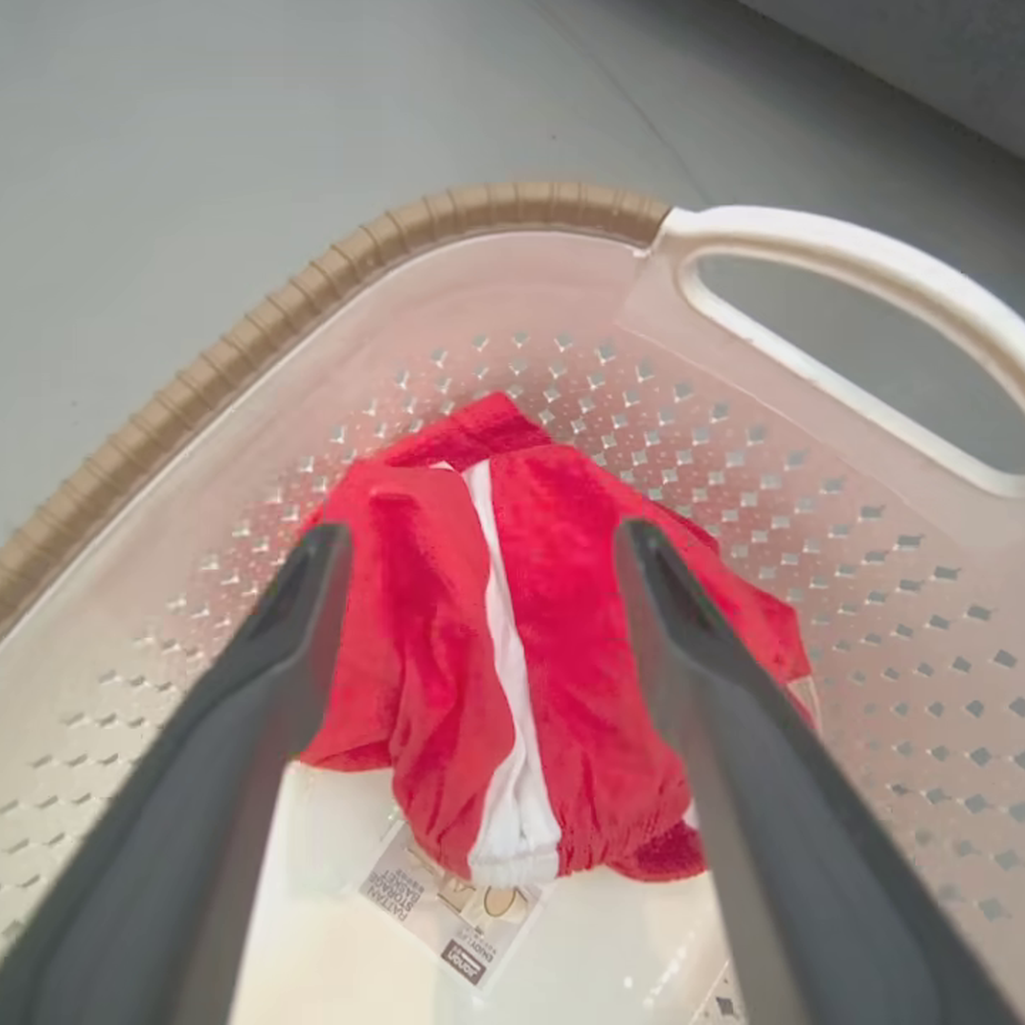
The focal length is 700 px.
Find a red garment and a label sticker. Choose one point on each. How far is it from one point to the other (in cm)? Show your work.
Red garment: pixel (558, 763), depth ≈ 17.6 cm
Label sticker: pixel (470, 920), depth ≈ 25.0 cm
Gap in the image plane ≈ 9.1 cm
Depth gap = 25.0 - 17.6 = 7.4 cm
Straight-line distance = √(gap in the image plane² + depth gap²) = √(9.1² + 7.4²) = 11.7 cm
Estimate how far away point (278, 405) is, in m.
0.173
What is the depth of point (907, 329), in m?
0.330
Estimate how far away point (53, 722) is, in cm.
16.9
